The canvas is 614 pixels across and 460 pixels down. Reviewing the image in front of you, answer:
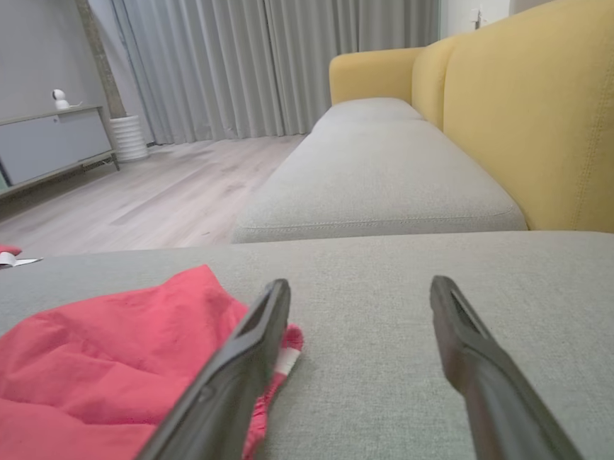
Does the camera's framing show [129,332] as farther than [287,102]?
No

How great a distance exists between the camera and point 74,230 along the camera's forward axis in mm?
1853

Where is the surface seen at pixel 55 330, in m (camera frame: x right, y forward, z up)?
(-0.175, 0.258, -0.071)

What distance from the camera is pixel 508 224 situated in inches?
22.50

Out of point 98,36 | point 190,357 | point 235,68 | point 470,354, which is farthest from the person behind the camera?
point 235,68

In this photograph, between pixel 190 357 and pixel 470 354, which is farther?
pixel 190 357

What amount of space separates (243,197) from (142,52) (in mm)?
2729

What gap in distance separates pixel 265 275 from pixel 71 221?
197.8cm

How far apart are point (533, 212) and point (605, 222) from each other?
0.400 ft

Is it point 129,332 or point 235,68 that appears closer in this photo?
point 129,332

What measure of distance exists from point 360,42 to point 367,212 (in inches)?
131.41

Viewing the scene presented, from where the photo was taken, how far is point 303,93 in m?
3.69

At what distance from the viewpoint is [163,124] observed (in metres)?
4.07

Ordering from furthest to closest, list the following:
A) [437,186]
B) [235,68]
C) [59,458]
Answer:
1. [235,68]
2. [437,186]
3. [59,458]

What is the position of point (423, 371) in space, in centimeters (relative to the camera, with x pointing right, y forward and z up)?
(8.0, 22.4, -9.7)

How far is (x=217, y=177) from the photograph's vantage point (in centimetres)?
247.6

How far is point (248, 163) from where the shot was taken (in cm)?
280.0

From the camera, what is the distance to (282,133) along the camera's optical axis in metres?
3.89

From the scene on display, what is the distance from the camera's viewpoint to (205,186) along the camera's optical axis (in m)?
2.30

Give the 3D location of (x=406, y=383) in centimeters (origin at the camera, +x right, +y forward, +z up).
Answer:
(6.6, 21.9, -10.2)

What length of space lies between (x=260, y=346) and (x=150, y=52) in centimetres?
439.0

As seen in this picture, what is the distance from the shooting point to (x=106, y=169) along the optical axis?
10.431ft

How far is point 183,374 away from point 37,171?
8.794 ft
